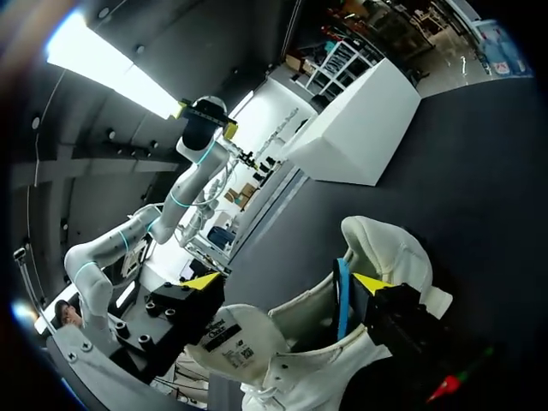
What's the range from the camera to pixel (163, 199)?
Its depth is about 4.329 m.
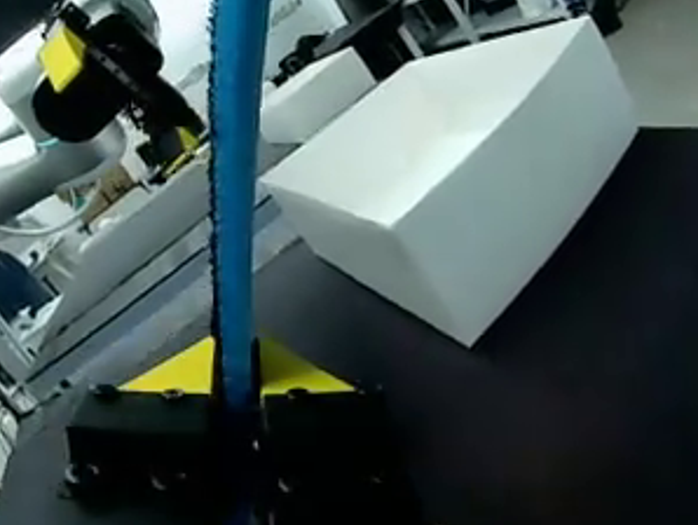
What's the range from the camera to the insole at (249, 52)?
Its depth is about 0.072 m.
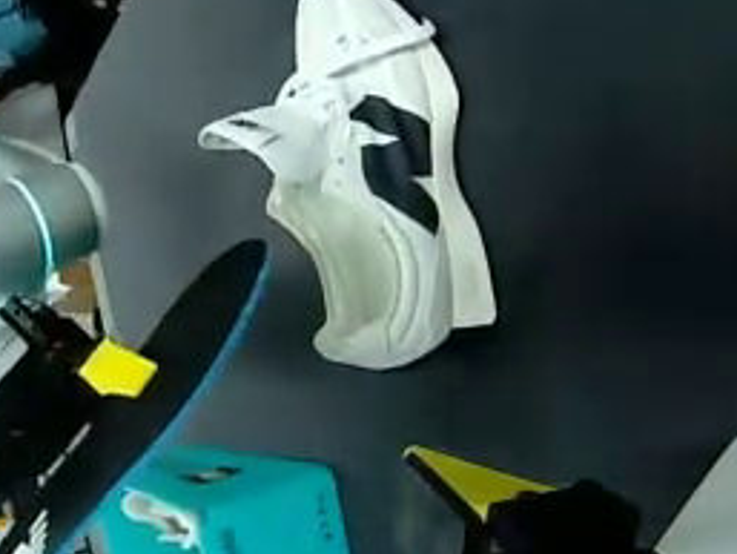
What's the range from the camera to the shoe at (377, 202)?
Its depth is about 0.377 m.
